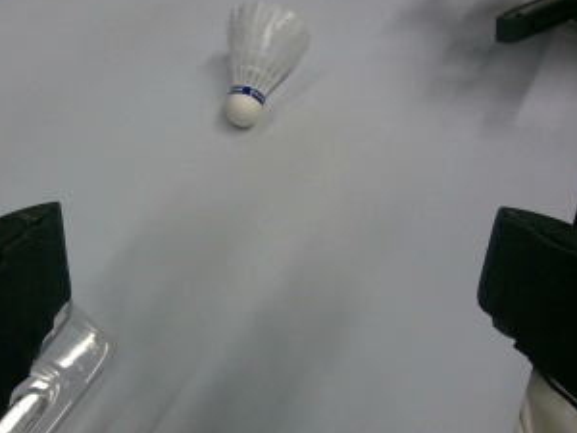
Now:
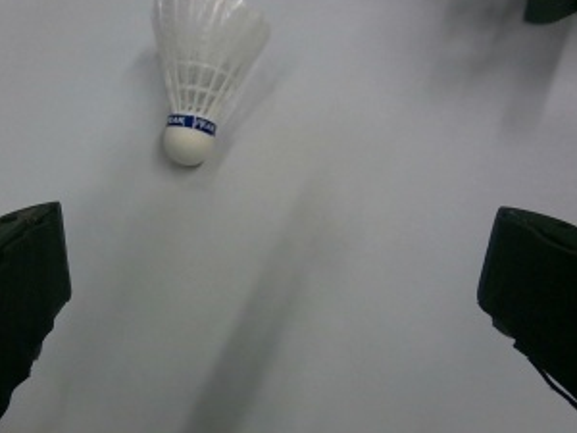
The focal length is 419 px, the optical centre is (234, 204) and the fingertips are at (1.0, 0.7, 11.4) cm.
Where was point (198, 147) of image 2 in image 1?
[251, 112]
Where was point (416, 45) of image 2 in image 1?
[420, 65]
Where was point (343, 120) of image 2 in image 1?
[361, 111]
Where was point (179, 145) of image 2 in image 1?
[238, 108]
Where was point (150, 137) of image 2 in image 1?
[214, 109]
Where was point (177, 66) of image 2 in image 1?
[243, 53]
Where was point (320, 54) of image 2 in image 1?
[346, 68]
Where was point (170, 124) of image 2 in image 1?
[232, 92]
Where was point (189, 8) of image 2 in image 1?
[256, 14]
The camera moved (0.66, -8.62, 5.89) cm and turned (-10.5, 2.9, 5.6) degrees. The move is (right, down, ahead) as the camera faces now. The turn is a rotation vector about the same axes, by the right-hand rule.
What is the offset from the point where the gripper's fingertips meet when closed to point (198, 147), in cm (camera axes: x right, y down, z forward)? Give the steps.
In image 1: (251, 112)
Lens distortion: small
With the camera's turn undone = (251, 112) rotated by (10.5, -2.9, -5.6) degrees = (217, 27)
Shift in y = 27 - 147 = -120 px
Pixels from centre = 27 - 204 = -177 px
Depth = (focal length * move down - pixels from centre * move ahead) / shift = (419 * (-8.62) - (-177) * 5.89) / (-120) = (-3611.78 - (-1042.53)) / (-120) = -2569.25 / (-120) = 21.4 cm
Right of the camera = (x - centre x) * depth / focal length = (198 - 234) * 21.4 / 419 = -1.8 cm
Down from the camera = (y - centre y) * depth / focal length = (147 - 204) * 21.4 / 419 = -2.9 cm
From the fingertips = (right, down, depth) - fingertips = (-1.8, -2.9, 21.4) - (1.0, 0.7, 11.4) = (-2.8, -3.6, 10.0) cm
Would the fingertips close on that exact spot? no
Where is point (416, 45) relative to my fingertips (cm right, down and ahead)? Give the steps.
In image 1: (420, 65)
Lens distortion: small
With the camera's turn undone = (420, 65) rotated by (10.5, -2.9, -5.6) degrees = (391, -41)
Shift in y = -41 - 45 = -86 px
Pixels from centre = -41 - 204 = -245 px
Depth = (focal length * move down - pixels from centre * move ahead) / shift = (419 * (-8.62) - (-245) * 5.89) / (-86) = (-3611.78 - (-1443.05)) / (-86) = -2168.73 / (-86) = 25.2 cm
Right of the camera = (x - centre x) * depth / focal length = (416 - 234) * 25.2 / 419 = 10.9 cm
Down from the camera = (y - centre y) * depth / focal length = (45 - 204) * 25.2 / 419 = -9.6 cm
From the fingertips = (right, down, depth) - fingertips = (10.9, -9.6, 25.2) - (1.0, 0.7, 11.4) = (9.9, -10.3, 13.8) cm
Would the fingertips close on that exact spot? no
